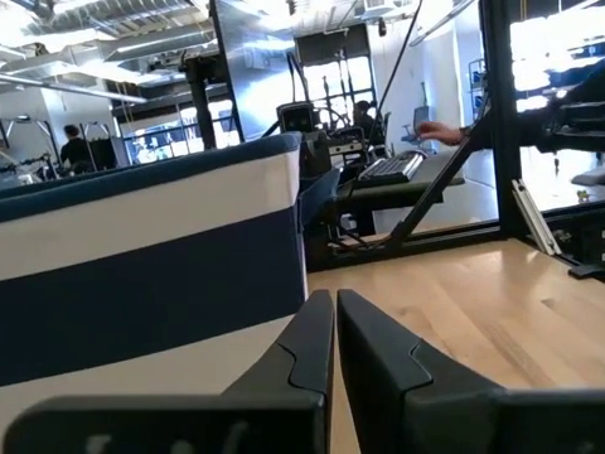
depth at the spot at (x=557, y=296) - 0.503 meters
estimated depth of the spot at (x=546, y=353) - 0.403 meters
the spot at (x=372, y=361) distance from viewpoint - 0.071 meters
